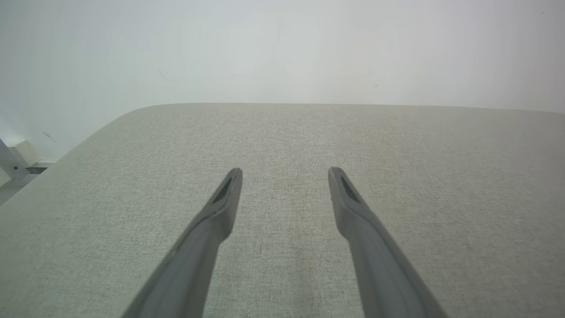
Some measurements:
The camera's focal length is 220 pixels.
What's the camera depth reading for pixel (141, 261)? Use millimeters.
169 mm
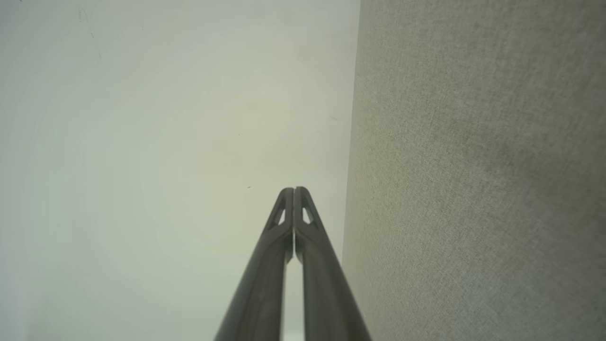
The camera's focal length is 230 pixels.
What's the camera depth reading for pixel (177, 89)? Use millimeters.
383 mm
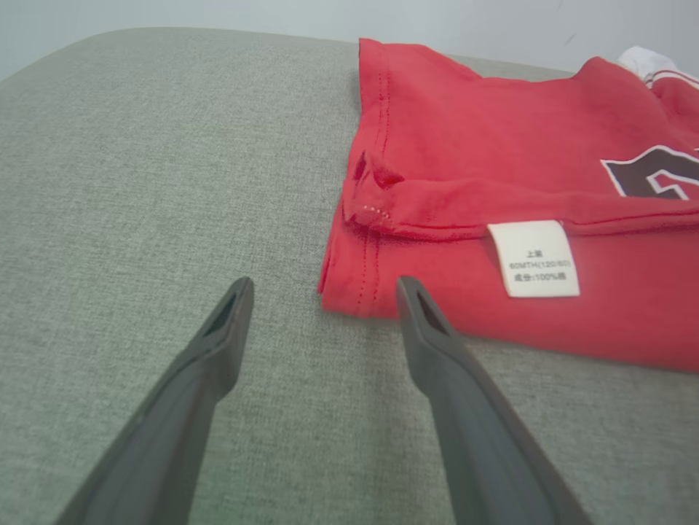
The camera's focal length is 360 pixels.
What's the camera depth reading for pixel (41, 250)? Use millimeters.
138 mm
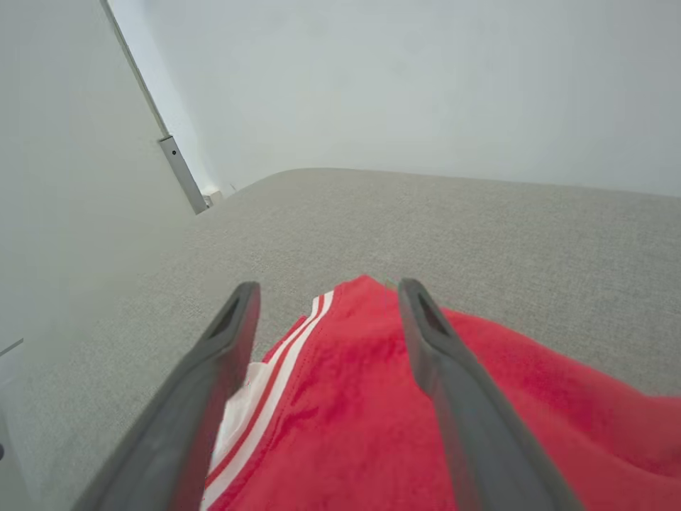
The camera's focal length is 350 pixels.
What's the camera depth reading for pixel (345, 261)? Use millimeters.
308 mm
